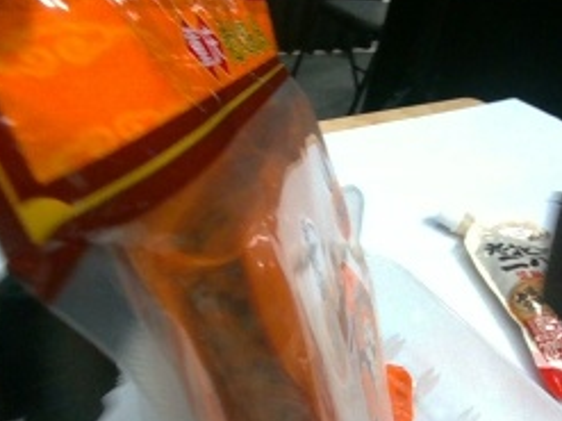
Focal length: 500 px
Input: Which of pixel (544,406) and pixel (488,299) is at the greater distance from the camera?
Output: pixel (488,299)
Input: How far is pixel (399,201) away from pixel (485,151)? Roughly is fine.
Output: about 17 cm
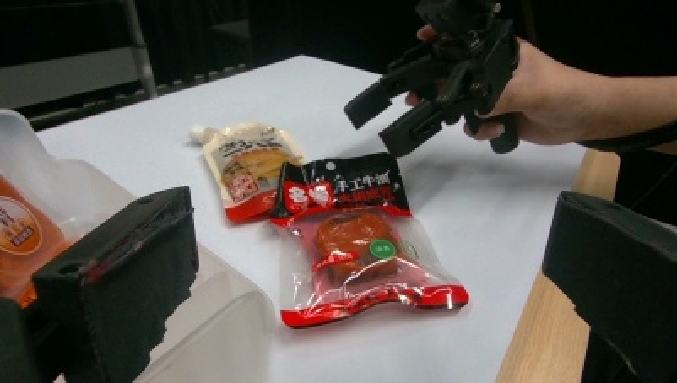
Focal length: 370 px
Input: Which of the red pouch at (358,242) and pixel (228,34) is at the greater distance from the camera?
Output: pixel (228,34)
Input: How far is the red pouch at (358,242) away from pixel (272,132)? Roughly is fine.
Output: about 21 cm
